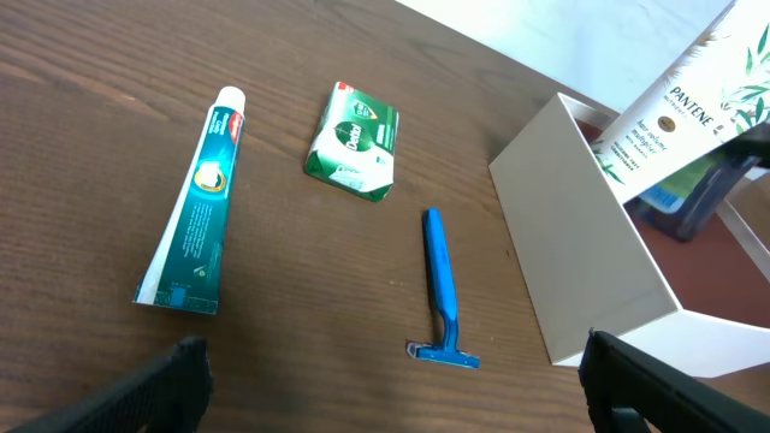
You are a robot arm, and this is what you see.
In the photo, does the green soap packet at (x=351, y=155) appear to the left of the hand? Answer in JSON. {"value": true}
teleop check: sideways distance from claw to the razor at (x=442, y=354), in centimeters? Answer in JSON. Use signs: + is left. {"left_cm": -3.0}
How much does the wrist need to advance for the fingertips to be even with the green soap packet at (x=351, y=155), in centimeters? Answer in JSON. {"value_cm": 17.6}
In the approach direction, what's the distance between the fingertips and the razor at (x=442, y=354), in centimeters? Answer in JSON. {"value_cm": 9.1}
